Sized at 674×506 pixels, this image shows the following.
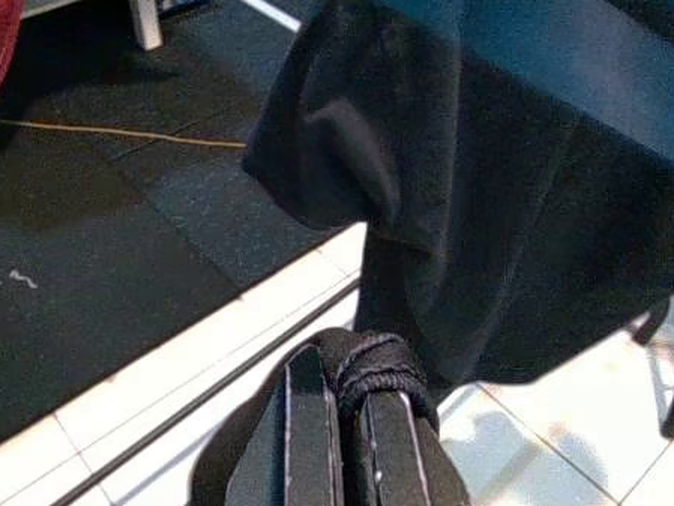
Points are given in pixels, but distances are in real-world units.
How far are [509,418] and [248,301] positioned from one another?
0.460 m

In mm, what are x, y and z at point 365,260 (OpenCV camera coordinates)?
(24, 7, 530)

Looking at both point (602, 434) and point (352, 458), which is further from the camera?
point (602, 434)

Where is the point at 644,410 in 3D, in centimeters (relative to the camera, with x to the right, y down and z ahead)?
(48.3, 25.0, 98.5)

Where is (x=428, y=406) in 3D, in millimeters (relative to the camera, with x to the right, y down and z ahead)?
(13, 22, 88)

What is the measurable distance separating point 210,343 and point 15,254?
0.399 meters

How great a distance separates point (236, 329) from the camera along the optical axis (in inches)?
38.99

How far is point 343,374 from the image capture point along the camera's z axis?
0.089m

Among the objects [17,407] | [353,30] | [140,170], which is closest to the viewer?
[353,30]

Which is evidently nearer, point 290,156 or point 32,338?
point 290,156

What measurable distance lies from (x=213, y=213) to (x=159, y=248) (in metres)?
0.127

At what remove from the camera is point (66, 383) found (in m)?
0.891

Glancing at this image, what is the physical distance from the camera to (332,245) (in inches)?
44.65

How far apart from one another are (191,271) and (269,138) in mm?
663

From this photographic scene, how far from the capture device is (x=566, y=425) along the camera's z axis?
957mm

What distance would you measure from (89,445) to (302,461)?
87.8 cm

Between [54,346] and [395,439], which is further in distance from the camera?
[54,346]

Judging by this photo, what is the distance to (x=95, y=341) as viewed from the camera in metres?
0.943

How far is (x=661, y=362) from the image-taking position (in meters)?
1.047

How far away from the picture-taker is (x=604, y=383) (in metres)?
1.012

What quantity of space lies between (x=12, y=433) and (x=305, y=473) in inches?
36.15

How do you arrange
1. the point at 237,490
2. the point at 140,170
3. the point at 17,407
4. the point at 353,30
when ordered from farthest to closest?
the point at 140,170, the point at 17,407, the point at 353,30, the point at 237,490

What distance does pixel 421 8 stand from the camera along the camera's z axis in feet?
1.198
